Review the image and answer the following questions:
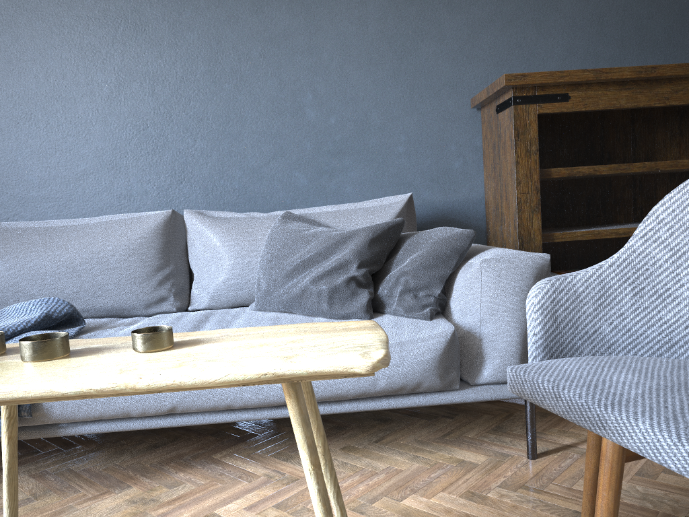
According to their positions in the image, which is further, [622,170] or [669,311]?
[622,170]

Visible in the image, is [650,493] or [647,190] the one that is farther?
[647,190]

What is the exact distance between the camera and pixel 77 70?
2.41 metres

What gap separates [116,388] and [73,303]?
148 centimetres

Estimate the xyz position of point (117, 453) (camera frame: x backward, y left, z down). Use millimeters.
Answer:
(-1968, 749, 611)

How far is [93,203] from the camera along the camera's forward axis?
2466 mm

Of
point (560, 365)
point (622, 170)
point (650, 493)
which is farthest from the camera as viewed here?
point (622, 170)

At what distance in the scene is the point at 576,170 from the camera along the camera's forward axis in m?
2.15

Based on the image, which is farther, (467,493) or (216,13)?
(216,13)

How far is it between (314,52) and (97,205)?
1.10 meters

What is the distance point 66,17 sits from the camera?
7.85 ft

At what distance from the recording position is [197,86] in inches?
96.1

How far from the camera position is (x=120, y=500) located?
1.63 meters

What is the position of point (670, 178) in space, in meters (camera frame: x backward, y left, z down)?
(-2.52, -1.38, -0.38)

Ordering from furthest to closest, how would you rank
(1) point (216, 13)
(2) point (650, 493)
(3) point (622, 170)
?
1. (1) point (216, 13)
2. (3) point (622, 170)
3. (2) point (650, 493)

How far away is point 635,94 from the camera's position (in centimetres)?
210

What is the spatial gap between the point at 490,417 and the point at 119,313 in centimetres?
137

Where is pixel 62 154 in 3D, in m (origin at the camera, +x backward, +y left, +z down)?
(-2.44, 1.15, -0.46)

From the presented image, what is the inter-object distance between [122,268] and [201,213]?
342 mm

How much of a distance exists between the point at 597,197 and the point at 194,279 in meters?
1.68

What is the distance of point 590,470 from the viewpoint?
1.26 m

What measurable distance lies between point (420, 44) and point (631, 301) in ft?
5.26

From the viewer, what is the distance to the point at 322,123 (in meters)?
2.48
